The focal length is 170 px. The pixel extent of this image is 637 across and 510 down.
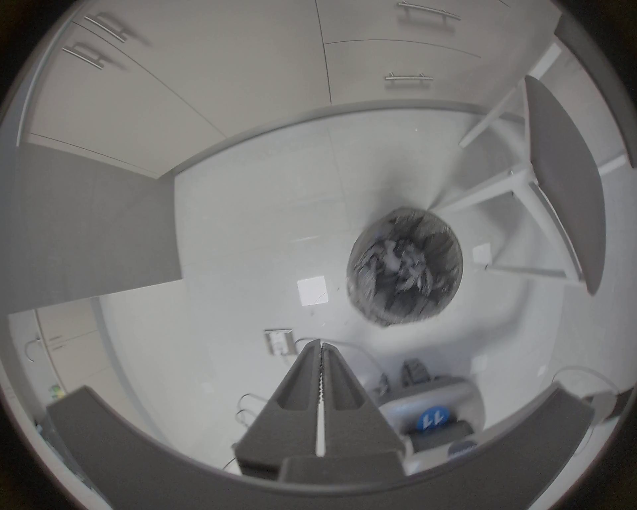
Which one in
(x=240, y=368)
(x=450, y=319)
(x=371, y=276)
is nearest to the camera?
(x=371, y=276)

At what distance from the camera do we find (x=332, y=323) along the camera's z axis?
0.59 meters

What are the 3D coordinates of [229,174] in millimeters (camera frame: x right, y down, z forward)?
(-366, -331, 621)

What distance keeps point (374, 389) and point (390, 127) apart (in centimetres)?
103.5

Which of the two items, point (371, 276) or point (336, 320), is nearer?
point (371, 276)

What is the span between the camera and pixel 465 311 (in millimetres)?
517

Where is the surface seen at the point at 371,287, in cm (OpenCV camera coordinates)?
(10.1, 6.1, 31.7)

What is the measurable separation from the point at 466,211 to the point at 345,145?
1.690 ft

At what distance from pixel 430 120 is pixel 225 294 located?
1104mm

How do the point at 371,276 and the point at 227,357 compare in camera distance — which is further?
the point at 227,357

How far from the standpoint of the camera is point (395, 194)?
0.55m

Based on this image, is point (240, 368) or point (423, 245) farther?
point (240, 368)

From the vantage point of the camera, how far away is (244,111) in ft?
1.33

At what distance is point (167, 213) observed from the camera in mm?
626

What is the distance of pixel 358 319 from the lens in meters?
0.57

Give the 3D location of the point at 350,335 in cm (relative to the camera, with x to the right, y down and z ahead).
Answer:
(11.4, 29.0, 58.0)

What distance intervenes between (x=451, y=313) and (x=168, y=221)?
125.2 centimetres

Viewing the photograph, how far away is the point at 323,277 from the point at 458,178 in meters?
0.64

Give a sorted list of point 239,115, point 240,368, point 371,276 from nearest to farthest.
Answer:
point 371,276, point 239,115, point 240,368

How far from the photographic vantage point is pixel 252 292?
62.4 centimetres

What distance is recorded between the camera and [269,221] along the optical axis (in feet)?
1.98

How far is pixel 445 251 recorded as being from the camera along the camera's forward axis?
0.32 m

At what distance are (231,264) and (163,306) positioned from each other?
555 millimetres
